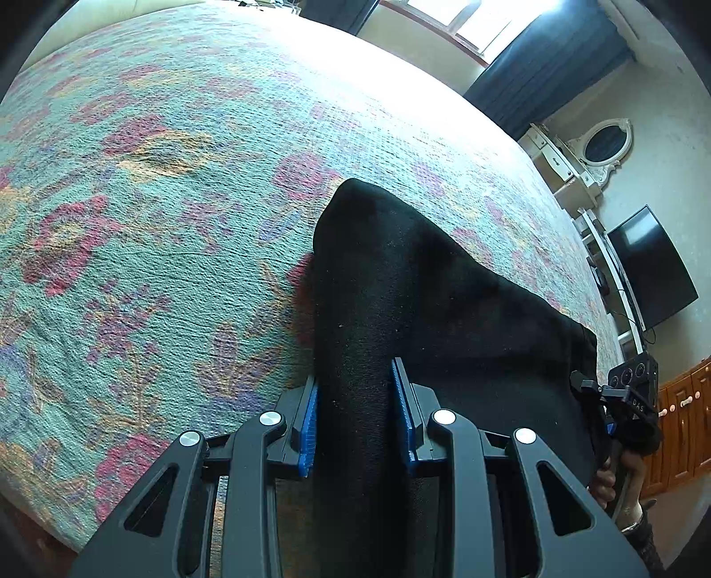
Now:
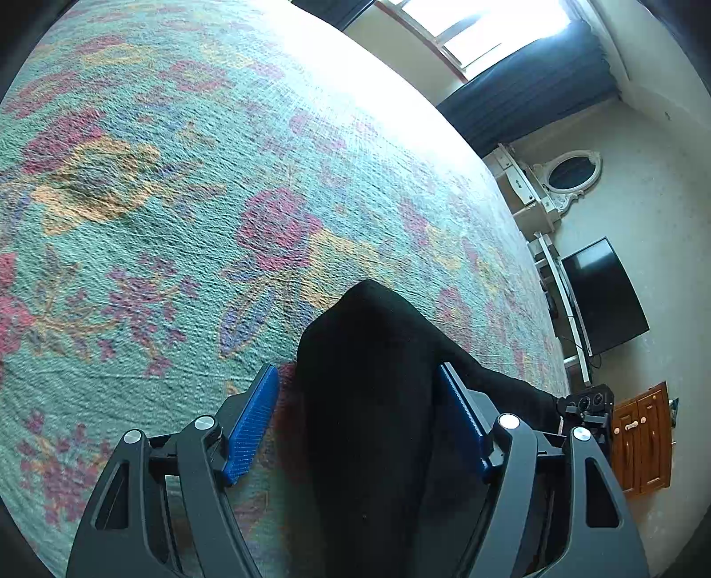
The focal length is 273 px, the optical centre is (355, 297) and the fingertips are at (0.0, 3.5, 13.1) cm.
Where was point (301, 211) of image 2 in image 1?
[322, 166]
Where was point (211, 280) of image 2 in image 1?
[254, 203]
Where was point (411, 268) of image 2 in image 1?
[424, 208]
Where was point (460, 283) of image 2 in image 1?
[480, 229]
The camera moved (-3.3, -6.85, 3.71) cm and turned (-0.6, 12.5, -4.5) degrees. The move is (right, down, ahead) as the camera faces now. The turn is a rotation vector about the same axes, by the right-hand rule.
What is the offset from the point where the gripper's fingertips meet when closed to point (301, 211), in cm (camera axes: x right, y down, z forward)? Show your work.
In image 1: (322, 166)
Lens distortion: too large to triangulate
Depth ≈ 18.8 cm
Right of the camera ≈ -3.9 cm
Down from the camera ≈ -6.2 cm
From the fingertips = (right, down, depth) - fingertips = (-3.9, -6.2, 18.8) - (0.0, 3.5, 13.1) = (-3.9, -9.7, 5.7) cm
If I closed now, would that point be between the fingertips? no
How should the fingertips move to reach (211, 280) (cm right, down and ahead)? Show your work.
In image 1: (254, 203)
Lens distortion: too large to triangulate
Depth ≈ 12.3 cm
Right of the camera ≈ -7.2 cm
Down from the camera ≈ -0.8 cm
From the fingertips = (right, down, depth) - fingertips = (-7.2, -0.8, 12.3) - (0.0, 3.5, 13.1) = (-7.2, -4.3, -0.8) cm
If I closed now, would that point be between the fingertips? no
